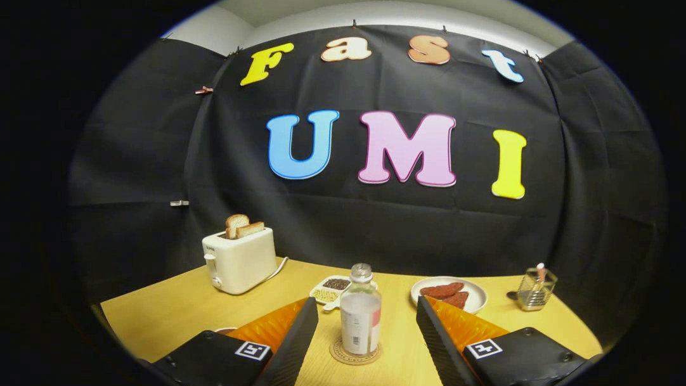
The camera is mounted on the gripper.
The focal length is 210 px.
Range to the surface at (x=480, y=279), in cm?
46.7 centimeters.
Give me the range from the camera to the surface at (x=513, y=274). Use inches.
21.6 inches.
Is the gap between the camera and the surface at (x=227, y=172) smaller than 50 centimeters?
No.
